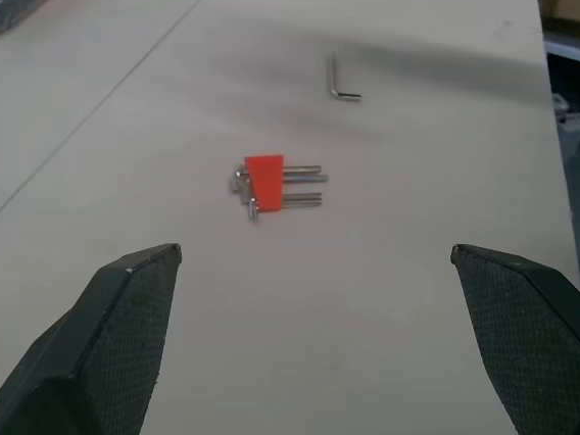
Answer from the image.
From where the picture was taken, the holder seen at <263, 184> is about 28.9cm away.
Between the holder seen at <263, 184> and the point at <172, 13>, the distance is 29.3cm.
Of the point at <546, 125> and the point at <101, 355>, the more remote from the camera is the point at <546, 125>.
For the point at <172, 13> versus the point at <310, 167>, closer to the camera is the point at <310, 167>.
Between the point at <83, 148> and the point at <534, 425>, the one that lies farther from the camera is the point at <83, 148>.
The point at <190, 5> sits 47.0cm from the camera.
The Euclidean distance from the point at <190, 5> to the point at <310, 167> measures 29.9cm.
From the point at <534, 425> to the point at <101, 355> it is 7.6cm.
